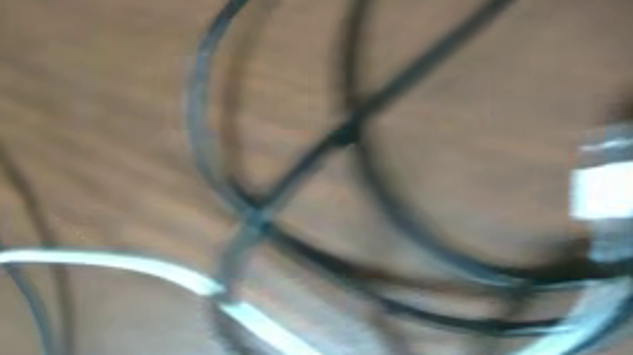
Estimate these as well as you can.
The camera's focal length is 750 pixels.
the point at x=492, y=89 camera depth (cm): 25
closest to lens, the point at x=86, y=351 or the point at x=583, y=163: point at x=583, y=163
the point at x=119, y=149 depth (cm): 29
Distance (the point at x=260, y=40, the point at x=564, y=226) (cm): 12
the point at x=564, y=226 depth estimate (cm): 24
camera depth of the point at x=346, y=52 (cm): 26
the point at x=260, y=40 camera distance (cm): 27
